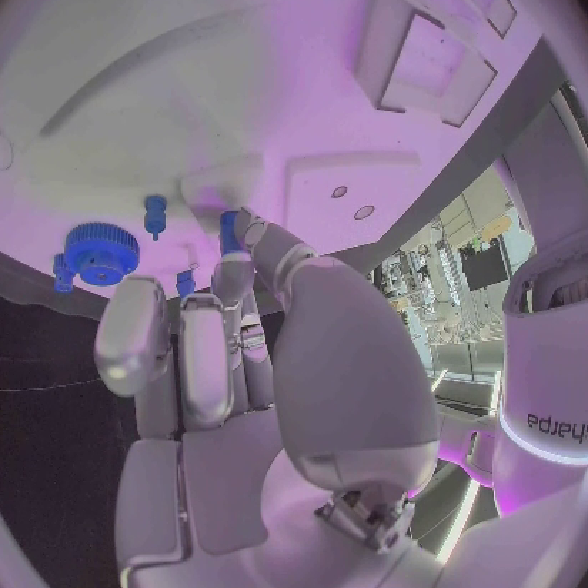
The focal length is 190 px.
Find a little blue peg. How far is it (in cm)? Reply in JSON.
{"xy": [156, 211], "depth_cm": 9.8}
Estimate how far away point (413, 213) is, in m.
0.228
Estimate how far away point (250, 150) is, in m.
0.094
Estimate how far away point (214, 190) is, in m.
0.106
